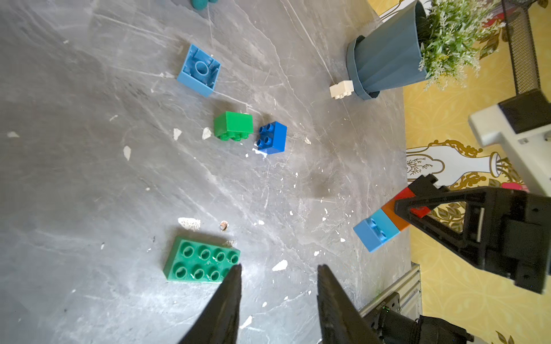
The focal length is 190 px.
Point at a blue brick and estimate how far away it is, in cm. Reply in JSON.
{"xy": [199, 72], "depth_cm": 19.7}
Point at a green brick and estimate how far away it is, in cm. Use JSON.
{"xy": [198, 262], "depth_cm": 17.8}
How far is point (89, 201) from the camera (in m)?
0.147
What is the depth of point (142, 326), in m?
0.163
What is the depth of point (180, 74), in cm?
18.1
